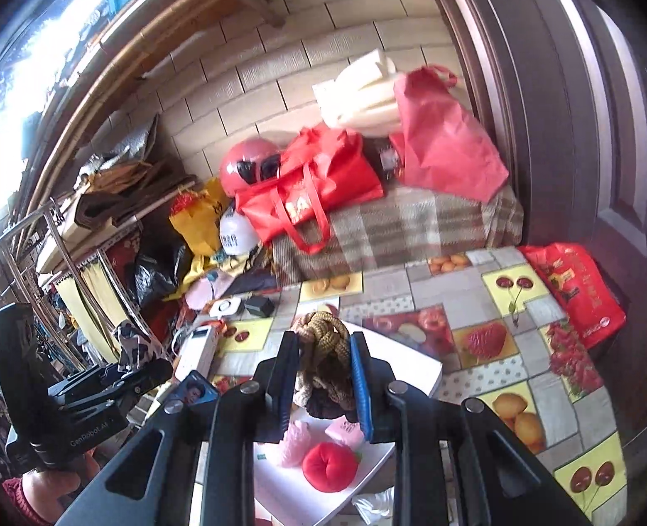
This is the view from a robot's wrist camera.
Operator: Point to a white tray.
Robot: (x=413, y=365)
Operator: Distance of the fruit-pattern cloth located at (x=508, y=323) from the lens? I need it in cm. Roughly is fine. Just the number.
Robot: 35
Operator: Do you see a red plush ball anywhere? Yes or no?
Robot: Yes.
